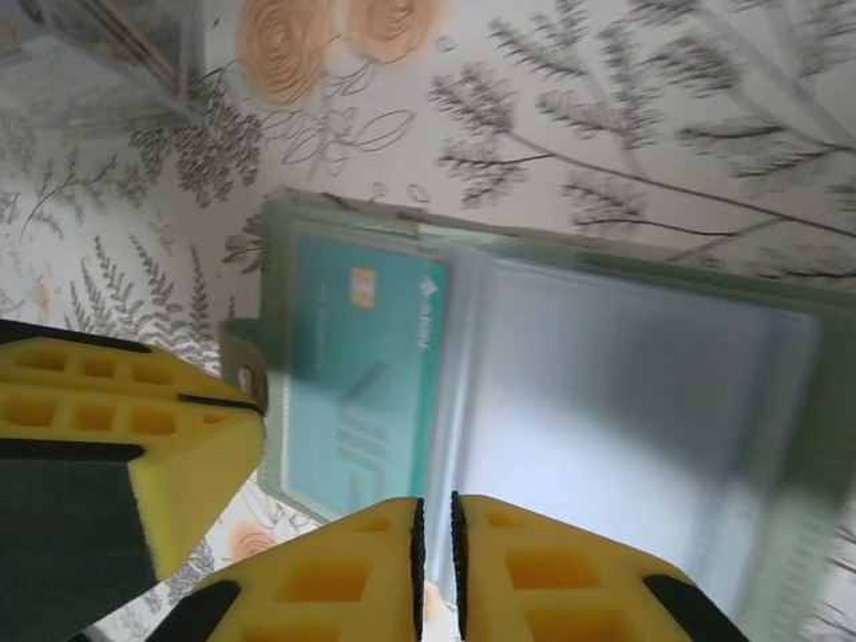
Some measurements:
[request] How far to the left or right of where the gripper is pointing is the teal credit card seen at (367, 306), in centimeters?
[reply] 1.9 centimeters left
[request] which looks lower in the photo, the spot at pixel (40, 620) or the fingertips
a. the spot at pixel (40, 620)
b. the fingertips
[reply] a.
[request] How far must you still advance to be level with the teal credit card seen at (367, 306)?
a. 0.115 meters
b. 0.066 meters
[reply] b.
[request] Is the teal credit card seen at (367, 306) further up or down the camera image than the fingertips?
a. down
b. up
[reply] b.
